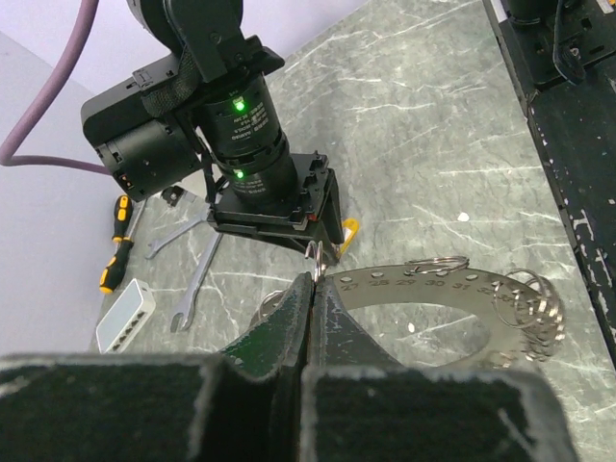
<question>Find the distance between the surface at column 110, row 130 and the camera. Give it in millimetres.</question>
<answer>Approximately 262 millimetres.</answer>
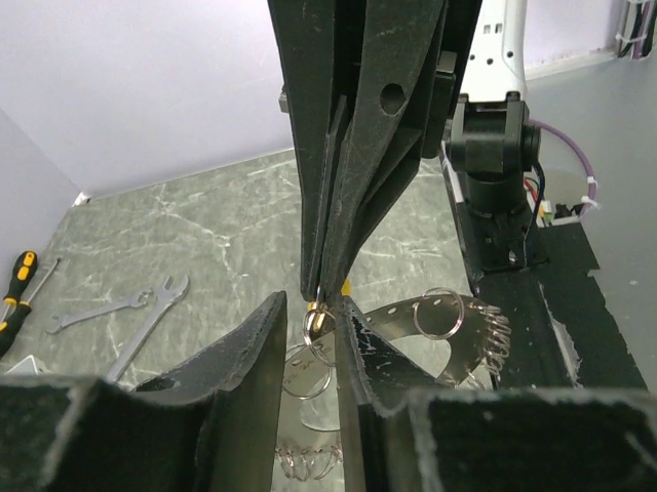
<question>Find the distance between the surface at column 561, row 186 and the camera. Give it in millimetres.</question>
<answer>Approximately 524 millimetres.</answer>
